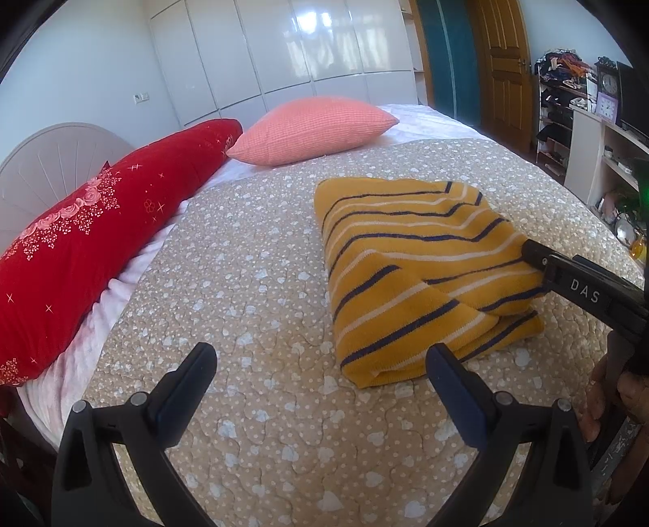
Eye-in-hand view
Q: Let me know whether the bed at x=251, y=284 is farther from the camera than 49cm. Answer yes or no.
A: No.
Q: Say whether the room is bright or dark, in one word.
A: Bright
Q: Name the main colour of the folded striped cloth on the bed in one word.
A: Yellow
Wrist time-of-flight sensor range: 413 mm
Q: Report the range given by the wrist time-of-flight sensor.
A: 413 mm
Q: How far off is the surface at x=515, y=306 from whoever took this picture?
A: 14.4cm.
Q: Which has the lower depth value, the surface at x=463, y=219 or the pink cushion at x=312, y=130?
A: The surface at x=463, y=219.
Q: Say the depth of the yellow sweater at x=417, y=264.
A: 17.8cm.
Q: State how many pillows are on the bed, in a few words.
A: Two pillows
